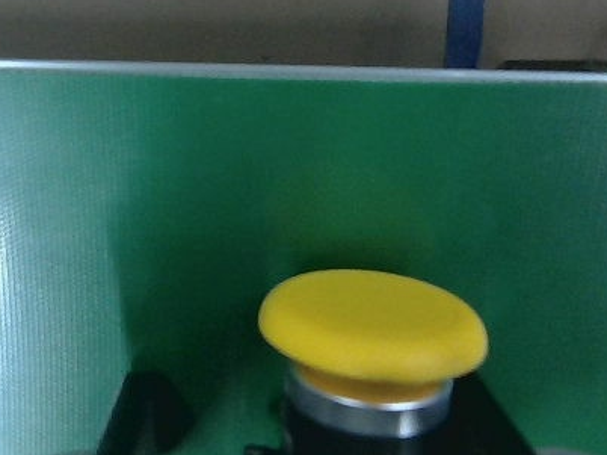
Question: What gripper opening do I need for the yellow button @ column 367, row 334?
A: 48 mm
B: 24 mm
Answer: B: 24 mm

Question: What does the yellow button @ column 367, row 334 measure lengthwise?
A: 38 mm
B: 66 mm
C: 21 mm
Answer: A: 38 mm

